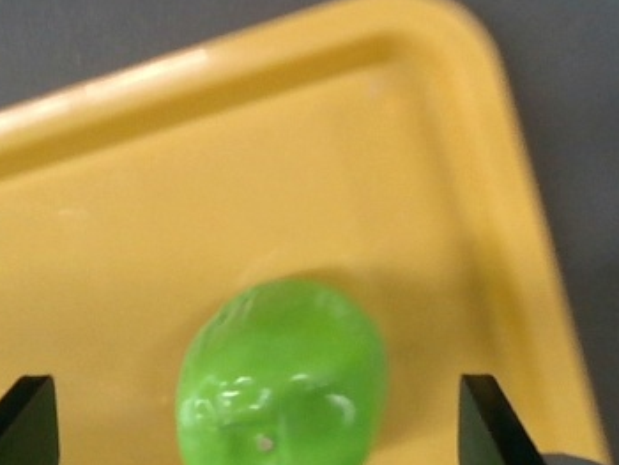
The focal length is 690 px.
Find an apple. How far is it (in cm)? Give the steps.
Pixel: (282, 393)
Opposite edges: (182, 365), (375, 429)
Size in pixels = √((375 − 182)² + (429 − 365)²) = 203 px
Actual size ≈ 6.4 cm
Distance = focal length × actual size ÷ size in pixels = 690 × 6.4 ÷ 203 = 21.8 cm
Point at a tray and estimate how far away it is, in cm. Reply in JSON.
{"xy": [160, 174], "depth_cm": 26.9}
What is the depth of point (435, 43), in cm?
23.1
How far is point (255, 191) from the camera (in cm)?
26.6
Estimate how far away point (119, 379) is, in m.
0.281
